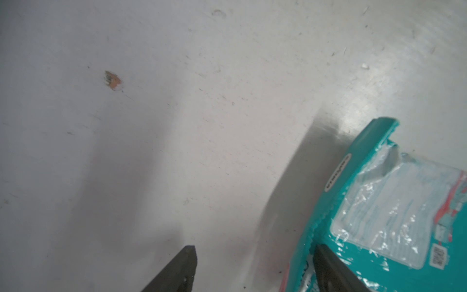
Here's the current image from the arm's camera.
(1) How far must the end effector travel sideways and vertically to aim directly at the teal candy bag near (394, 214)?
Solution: 8.1 centimetres to the right; 2.0 centimetres up
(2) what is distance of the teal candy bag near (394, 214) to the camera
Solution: 9.1 centimetres
